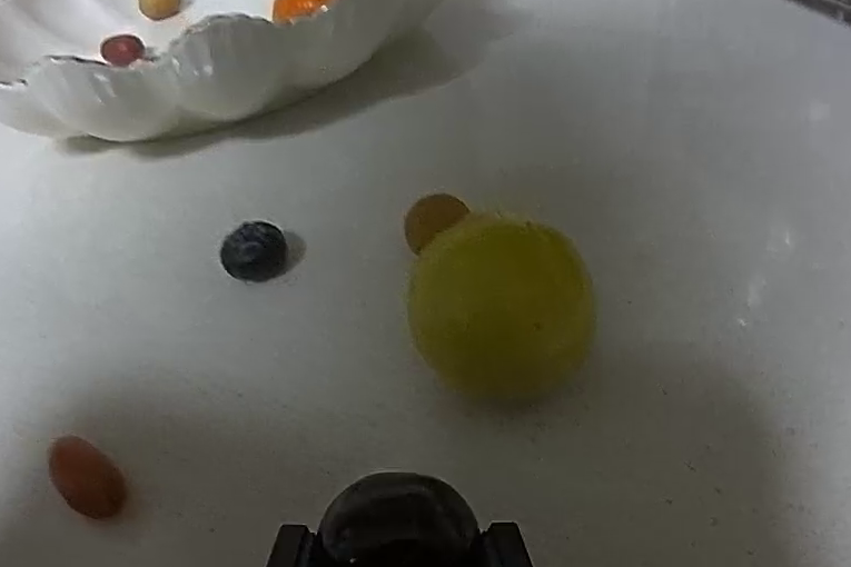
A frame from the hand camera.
[request] Someone sees this photo directly on a screen. Which half, left or right, should they look at to find the dark round fruit at (254, 254)?
Options: left | right
[reply] left
[request] Does the scalloped bowl at (217, 63) come before or after the image centre in a left-to-right scan?
Options: before | after
[reply] before
[request] Does a tool sliding straight from the dark round fruit at (254, 254) to the green fruit at (501, 309) move toward the image's left edge?
Options: yes | no
[reply] no
[request] In the picture, is moving to the scalloped bowl at (217, 63) from the centre a move away from or towards the left edge?
Options: away from | towards
[reply] towards
